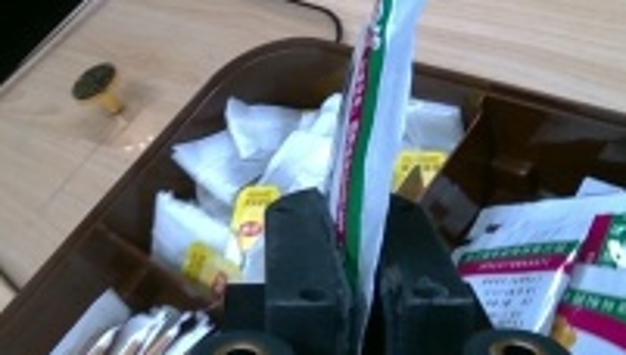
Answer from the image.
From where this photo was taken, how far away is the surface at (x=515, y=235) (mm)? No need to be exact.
259 mm
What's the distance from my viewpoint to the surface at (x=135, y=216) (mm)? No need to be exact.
309 mm
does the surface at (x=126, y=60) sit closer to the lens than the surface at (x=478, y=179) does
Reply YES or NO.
NO
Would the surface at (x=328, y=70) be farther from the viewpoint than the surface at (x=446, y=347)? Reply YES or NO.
YES
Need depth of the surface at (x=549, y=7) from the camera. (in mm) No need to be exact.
370 mm
